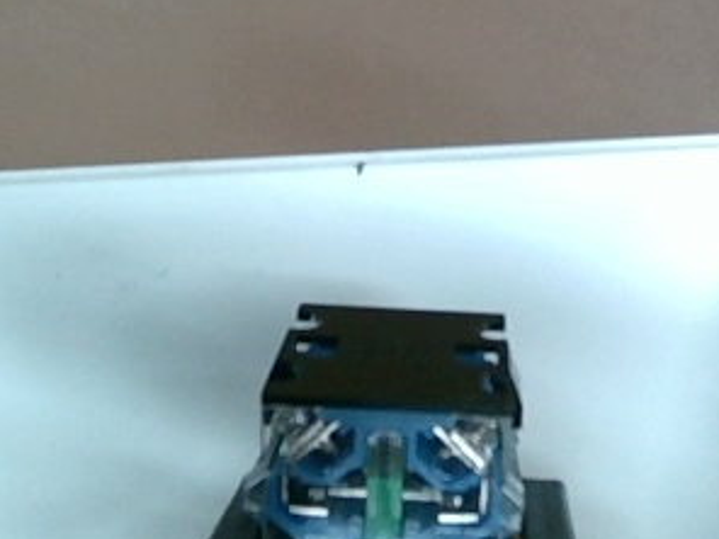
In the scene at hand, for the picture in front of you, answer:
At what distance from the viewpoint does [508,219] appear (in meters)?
0.206

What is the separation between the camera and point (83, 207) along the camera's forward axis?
0.230 meters

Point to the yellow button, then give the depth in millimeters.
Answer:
[385,513], 132 millimeters

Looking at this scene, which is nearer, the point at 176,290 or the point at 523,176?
the point at 523,176

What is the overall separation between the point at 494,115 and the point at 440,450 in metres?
0.297

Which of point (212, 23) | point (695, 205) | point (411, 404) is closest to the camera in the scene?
point (411, 404)

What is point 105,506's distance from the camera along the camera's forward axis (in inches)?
9.76

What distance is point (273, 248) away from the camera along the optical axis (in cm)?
22.0

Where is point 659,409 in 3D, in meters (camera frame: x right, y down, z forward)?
(0.066, 0.031, 0.205)

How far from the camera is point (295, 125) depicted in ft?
1.423

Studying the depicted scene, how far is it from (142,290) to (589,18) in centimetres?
25.1

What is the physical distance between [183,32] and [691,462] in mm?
323

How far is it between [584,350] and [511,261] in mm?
26

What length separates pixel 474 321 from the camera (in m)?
0.150

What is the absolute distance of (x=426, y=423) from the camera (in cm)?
13.0

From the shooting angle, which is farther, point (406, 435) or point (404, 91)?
point (404, 91)

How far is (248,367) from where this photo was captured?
0.229 m

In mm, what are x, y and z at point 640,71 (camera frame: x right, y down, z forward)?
(122, -86, 393)
